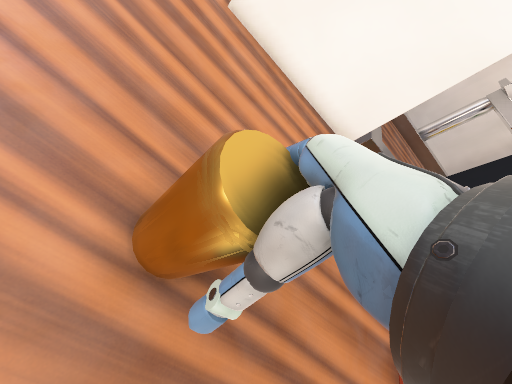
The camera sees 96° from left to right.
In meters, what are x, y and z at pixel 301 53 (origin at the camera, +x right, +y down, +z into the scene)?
(0.084, -0.255, 0.425)

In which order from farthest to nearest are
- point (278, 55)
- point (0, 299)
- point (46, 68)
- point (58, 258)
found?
point (278, 55)
point (46, 68)
point (58, 258)
point (0, 299)

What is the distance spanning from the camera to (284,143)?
367mm

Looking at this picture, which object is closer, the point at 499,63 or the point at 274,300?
the point at 274,300

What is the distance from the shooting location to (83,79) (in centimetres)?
19.9

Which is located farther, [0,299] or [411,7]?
[411,7]

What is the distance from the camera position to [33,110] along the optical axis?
6.60 inches

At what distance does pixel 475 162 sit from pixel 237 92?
1712 millimetres

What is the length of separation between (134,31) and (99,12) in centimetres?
3.2

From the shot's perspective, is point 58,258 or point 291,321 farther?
point 291,321

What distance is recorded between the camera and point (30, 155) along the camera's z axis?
15.7cm

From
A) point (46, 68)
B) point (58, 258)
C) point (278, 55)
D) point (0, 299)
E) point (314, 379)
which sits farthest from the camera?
point (278, 55)

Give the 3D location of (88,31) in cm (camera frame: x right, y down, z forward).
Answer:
(-15.9, -15.2, 21.9)

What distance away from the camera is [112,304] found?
156 millimetres

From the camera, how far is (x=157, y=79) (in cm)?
25.0

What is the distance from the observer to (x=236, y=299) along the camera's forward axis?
0.320 feet

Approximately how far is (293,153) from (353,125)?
0.422 m

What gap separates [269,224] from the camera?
8.6cm

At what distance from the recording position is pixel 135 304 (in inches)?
6.49

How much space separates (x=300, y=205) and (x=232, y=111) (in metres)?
0.264

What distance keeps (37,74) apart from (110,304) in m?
0.182

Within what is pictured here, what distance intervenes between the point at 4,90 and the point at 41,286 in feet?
0.452

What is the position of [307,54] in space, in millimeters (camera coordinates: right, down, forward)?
(94, -252, 423)
